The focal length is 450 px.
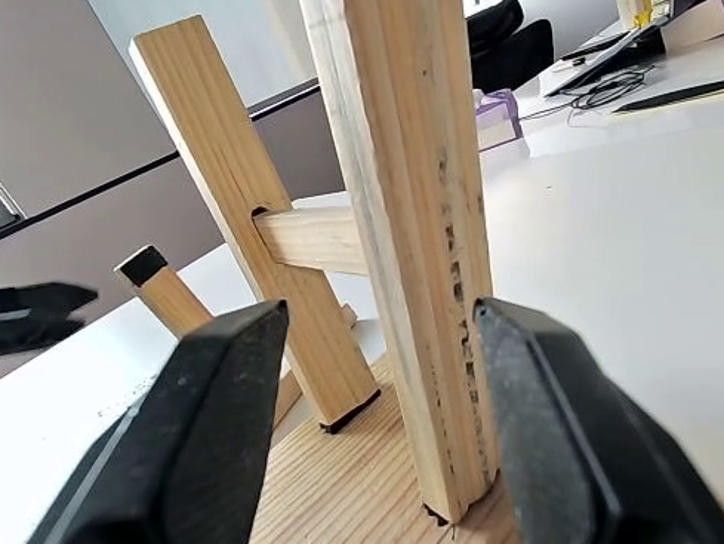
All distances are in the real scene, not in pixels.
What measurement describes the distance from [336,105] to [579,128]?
596 millimetres

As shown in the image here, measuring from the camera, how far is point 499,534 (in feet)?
0.502

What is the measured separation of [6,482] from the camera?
40.7 centimetres

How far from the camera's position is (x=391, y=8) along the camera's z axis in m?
0.099

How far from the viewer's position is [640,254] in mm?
287

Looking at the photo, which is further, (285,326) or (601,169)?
(601,169)

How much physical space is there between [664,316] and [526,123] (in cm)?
61.1

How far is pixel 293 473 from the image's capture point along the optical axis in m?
0.227

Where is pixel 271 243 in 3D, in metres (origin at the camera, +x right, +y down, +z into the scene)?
(-0.043, -0.013, 0.218)

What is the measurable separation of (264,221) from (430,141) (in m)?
0.121

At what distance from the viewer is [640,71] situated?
70.5 cm

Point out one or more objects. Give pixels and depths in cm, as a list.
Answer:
- upright leg [391,200]: 11.3 cm

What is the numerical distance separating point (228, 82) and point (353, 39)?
142 mm

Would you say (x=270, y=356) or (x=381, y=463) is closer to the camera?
(x=270, y=356)

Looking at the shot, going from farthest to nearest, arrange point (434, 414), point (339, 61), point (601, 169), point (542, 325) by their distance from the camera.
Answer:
point (601, 169) > point (434, 414) > point (339, 61) > point (542, 325)

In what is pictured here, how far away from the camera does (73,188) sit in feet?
4.155

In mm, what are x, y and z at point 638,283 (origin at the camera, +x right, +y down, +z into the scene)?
(169, 7, 262)

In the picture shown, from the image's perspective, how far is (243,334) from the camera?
3.20 inches
